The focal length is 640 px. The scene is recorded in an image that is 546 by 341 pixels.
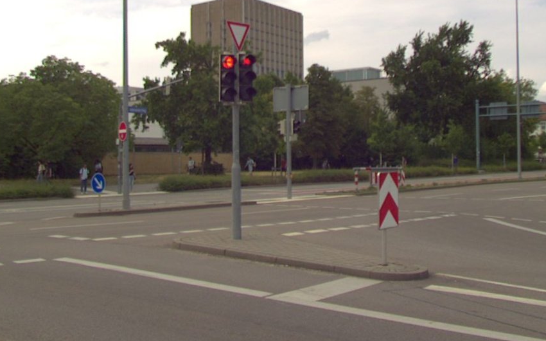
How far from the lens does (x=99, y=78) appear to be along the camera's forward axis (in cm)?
4214

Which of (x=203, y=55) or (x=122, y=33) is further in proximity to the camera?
(x=203, y=55)

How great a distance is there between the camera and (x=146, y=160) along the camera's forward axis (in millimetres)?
60888

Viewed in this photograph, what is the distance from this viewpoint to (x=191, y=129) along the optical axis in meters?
49.6

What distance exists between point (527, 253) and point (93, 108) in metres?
31.1

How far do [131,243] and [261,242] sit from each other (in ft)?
7.80

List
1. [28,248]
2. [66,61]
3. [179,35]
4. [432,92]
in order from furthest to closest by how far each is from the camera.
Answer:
[432,92] > [179,35] > [66,61] > [28,248]

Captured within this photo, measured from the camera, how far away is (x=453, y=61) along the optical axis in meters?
78.9

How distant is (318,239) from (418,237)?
202 cm

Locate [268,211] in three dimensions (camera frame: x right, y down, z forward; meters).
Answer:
(-0.14, 1.22, 19.74)

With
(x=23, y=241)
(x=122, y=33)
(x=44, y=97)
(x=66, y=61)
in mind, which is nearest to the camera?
(x=23, y=241)

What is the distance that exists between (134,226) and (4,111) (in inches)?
1034

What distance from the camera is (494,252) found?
11.0 meters

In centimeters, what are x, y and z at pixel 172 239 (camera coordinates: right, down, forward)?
(-191, 126, 1214)

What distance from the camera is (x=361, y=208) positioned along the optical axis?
20.8m

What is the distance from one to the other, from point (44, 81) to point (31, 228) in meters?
26.6

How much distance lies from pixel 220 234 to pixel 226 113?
120 feet

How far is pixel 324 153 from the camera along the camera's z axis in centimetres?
6924

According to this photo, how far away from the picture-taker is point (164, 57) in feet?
179

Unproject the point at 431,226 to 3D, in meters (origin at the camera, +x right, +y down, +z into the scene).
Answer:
(3.54, 1.21, 14.62)

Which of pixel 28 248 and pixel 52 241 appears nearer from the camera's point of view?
pixel 28 248

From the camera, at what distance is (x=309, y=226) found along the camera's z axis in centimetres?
1466

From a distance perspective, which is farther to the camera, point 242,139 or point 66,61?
point 242,139
